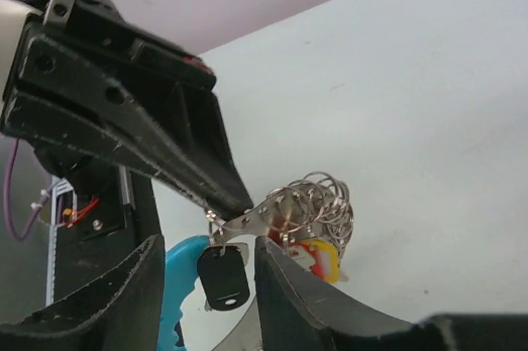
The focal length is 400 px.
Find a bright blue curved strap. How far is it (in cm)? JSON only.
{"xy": [182, 259], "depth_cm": 18.7}
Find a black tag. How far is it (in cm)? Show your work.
Position in the image: (222, 270)
Edge pixels: (202, 283), (246, 272)
Size in the image = sqrt((246 - 202)^2 + (283 - 272)^2) = 45 px
Actual size: about 2.1 cm
Depth = focal length * actual size / size in the image = 400 * 2.1 / 45 = 18.7 cm
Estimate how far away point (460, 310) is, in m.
0.361
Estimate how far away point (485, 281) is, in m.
0.370
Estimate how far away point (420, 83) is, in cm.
55.3
